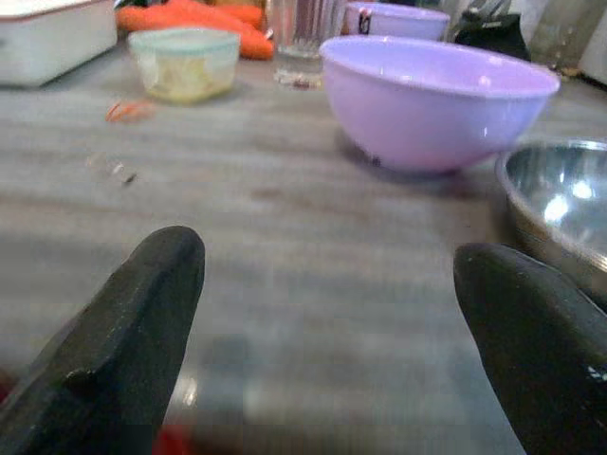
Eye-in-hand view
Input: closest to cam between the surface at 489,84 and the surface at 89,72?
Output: The surface at 489,84.
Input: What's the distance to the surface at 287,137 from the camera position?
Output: 273 mm.
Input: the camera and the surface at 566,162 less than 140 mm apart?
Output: No.
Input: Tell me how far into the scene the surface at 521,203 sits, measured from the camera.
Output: 164 mm.
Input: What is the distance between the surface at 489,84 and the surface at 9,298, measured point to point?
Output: 294 mm.
